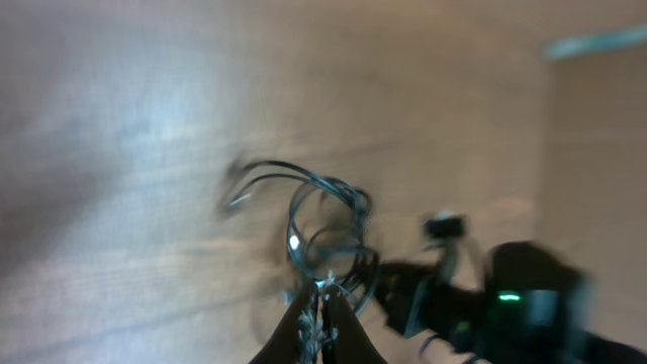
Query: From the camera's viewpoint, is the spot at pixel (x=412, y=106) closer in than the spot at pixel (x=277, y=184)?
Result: no
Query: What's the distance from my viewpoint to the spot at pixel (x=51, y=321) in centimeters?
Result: 27.4 cm
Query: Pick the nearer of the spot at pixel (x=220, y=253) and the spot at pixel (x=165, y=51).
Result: the spot at pixel (x=165, y=51)
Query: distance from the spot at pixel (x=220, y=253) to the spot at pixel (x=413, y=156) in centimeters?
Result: 32.3 cm
